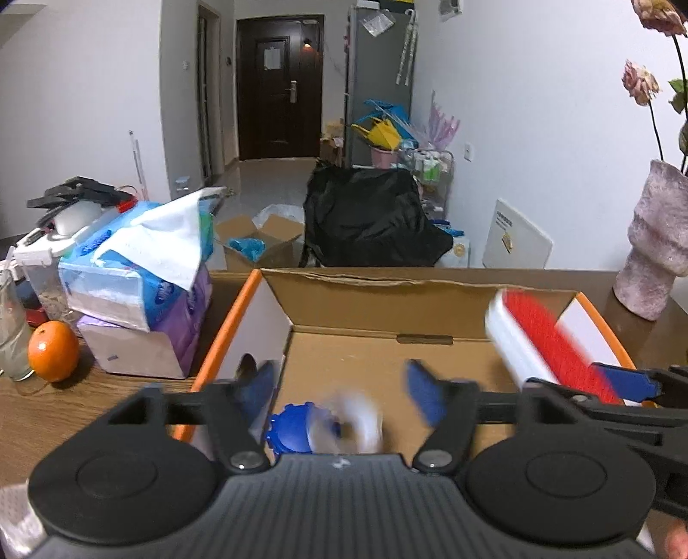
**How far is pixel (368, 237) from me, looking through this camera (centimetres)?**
134.1

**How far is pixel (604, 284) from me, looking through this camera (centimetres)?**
42.4

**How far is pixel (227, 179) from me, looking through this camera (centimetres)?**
334.8

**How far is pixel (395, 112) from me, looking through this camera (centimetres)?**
209.2

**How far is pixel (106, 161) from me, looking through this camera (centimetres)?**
192.9

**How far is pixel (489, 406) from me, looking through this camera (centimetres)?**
8.6

